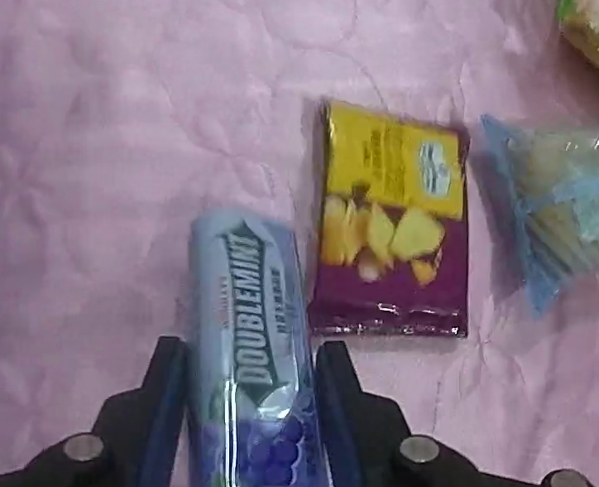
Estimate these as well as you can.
- nearest to cam (pixel (555, 261)|pixel (533, 100)): Pixel (555, 261)
- point-to-point distance pixel (555, 261)–pixel (261, 69): 0.115 m
- pixel (495, 203) depth: 0.164 m
- pixel (436, 264) camera range: 0.144 m
- pixel (261, 69) distance to camera: 0.161 m
- viewer distance to pixel (472, 267): 0.158 m
- pixel (510, 365) depth: 0.153 m
